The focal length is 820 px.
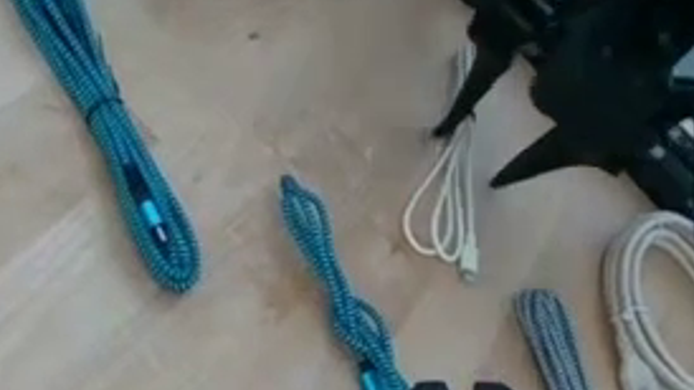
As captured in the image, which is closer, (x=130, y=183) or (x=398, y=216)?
(x=130, y=183)

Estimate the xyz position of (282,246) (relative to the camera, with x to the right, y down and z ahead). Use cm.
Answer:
(-2.9, 2.4, 37.8)

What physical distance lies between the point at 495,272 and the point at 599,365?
86 mm

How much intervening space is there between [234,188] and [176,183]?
2.9 cm

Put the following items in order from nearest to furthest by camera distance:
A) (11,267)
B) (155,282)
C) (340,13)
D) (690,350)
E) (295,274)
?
(11,267) → (155,282) → (295,274) → (340,13) → (690,350)

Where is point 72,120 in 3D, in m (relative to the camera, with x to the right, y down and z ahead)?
(-0.113, -0.030, 0.347)

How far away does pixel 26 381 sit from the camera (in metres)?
0.285

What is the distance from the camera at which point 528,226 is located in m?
0.491

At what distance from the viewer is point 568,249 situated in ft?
1.654

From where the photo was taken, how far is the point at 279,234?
380 millimetres

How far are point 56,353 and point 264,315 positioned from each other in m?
0.091

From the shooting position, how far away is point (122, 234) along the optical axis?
0.335 metres

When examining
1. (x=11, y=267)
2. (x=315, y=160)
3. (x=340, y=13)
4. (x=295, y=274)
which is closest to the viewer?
(x=11, y=267)

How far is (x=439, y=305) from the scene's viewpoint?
417 mm

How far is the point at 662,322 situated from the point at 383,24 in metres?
0.260

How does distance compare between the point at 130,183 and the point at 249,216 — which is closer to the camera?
the point at 130,183

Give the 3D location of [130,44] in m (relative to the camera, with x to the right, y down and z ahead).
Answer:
(-0.098, -0.068, 0.384)

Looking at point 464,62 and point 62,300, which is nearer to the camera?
point 62,300

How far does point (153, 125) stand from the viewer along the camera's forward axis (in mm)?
370

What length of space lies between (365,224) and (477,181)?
3.87 inches

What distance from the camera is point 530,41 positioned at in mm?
421

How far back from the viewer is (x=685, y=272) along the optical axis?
1.846 ft

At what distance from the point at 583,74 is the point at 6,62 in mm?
243
